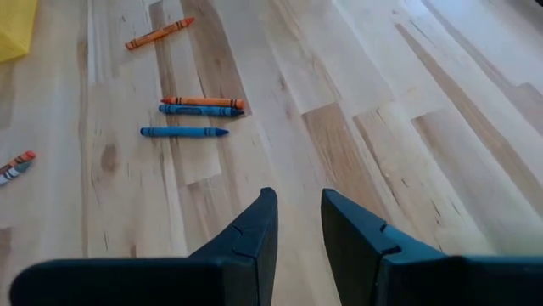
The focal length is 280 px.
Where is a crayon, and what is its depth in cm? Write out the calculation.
Position in the image: (157, 34)
Edges: (126, 47), (194, 18)
Size in pixels = sqrt((194 - 126)**2 + (47 - 18)**2) = 74 px
Physical size ~ 9.2 cm
Depth = focal length * physical size / size in pixels = 280 * 9.2 / 74 = 34.8 cm
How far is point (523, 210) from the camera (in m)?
0.207
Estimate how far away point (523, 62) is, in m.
0.259
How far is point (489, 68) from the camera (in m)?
0.262
